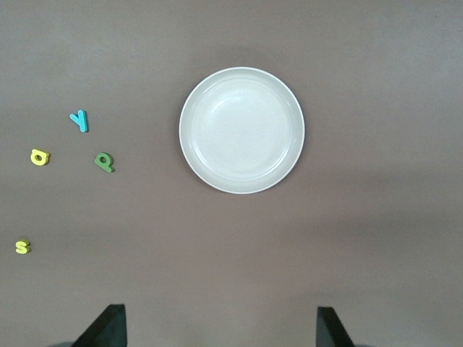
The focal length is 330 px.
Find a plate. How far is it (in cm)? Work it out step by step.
Location: (242, 125)
Endpoints: (241, 67), (241, 193)
Apparent size = 193 - 67 = 126 px
True size ≈ 19.8 cm
Depth = focal length × true size / apparent size = 330 × 19.8 / 126 = 51.9 cm
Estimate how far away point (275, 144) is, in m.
0.535
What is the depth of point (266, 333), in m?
0.647
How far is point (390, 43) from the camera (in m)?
0.498
